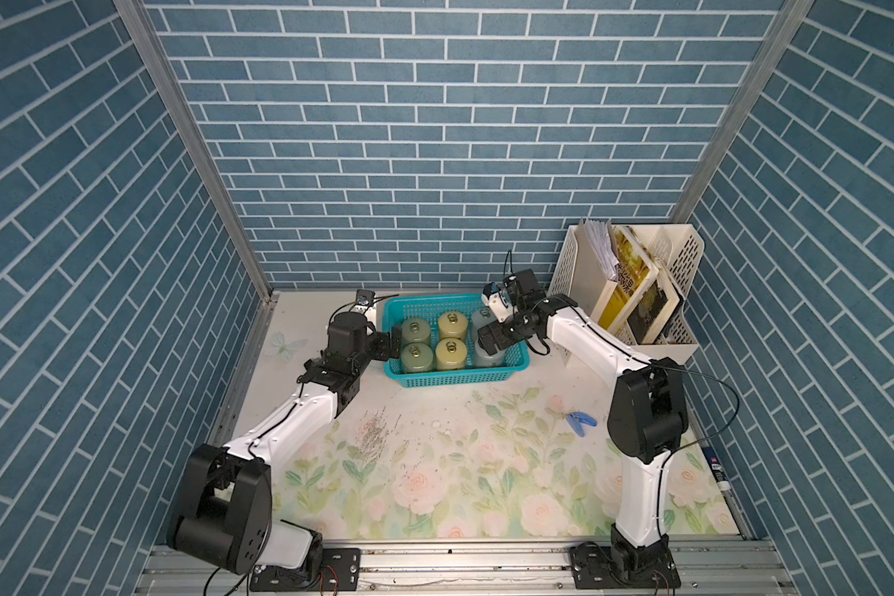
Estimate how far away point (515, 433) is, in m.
0.939
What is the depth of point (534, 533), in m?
0.798
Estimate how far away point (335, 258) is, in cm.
118.7
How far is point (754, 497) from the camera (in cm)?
83.2
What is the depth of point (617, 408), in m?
0.552
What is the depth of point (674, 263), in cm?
109.5
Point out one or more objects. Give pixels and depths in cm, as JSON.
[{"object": "dark cover book", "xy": [659, 299], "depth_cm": 95.4}]
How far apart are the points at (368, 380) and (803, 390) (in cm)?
90.8
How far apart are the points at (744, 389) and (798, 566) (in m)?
0.334
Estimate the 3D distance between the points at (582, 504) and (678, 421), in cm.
37.2
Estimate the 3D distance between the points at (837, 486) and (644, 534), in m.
0.345
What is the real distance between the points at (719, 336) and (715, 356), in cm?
5.0
